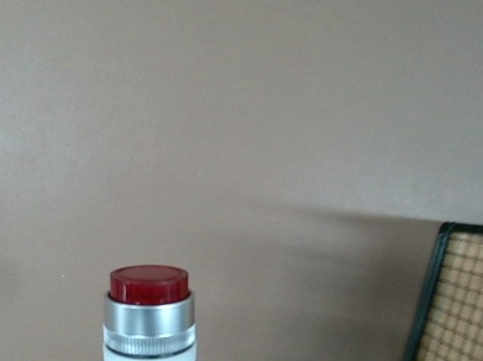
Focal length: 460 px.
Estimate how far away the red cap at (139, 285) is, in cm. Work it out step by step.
Physical size: about 2.2 cm
Edges: (111, 285), (187, 285)
Apparent size = 187 - 111 = 76 px
Depth = focal length * physical size / apparent size = 460 * 2.2 / 76 = 13.3 cm
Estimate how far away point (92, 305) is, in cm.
41.0
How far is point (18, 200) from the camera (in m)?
0.40
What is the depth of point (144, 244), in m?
0.41
